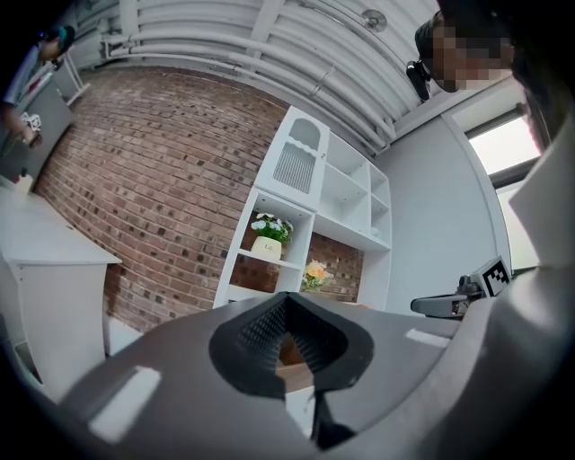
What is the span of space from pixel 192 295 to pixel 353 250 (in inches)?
48.29

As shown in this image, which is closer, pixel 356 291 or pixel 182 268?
pixel 182 268

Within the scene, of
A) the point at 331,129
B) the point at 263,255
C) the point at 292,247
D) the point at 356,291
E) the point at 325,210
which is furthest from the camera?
the point at 331,129

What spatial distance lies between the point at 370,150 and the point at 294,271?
197.0cm

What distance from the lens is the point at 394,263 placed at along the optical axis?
3.446 ft

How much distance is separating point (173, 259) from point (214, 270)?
0.233m

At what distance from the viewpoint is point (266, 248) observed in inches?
21.07

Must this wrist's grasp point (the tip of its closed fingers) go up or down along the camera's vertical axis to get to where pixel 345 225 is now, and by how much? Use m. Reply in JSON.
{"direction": "up", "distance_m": 0.059}

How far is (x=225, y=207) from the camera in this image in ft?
2.494

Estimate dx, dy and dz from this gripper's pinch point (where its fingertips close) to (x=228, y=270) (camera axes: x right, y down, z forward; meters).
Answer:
(-0.207, 0.097, 0.320)

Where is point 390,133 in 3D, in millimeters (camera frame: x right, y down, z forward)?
(1130, -1027, 1095)

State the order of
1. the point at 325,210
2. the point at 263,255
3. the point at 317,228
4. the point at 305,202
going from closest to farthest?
the point at 263,255
the point at 305,202
the point at 317,228
the point at 325,210

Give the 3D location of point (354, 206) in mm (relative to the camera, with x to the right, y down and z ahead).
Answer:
(492, -152, 927)

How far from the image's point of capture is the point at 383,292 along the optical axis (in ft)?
2.558

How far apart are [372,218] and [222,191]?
1.169 m

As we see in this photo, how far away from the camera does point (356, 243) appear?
34.93 inches

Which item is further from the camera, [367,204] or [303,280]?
[367,204]

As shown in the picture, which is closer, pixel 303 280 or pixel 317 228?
pixel 303 280

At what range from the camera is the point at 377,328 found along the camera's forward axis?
0.141 ft

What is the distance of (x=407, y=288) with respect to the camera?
2.819ft

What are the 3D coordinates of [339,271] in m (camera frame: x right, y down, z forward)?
(0.416, 0.359, 1.015)

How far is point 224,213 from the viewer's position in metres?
0.753

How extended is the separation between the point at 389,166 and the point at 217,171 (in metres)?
1.882

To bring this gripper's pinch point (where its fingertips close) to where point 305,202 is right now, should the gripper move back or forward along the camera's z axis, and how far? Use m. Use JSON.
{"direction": "forward", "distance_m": 0.478}

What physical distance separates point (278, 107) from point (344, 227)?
1.326 metres

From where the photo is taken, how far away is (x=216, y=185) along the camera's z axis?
75.9 centimetres

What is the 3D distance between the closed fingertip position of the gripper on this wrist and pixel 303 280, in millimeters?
527
